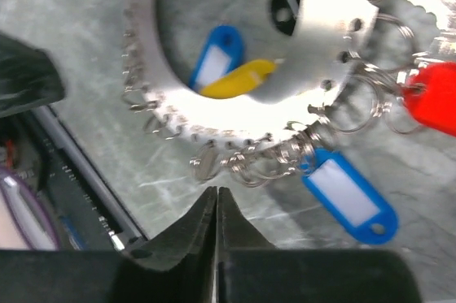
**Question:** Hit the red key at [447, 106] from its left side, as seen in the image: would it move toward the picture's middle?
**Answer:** no

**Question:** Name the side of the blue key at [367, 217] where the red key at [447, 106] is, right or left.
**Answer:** right

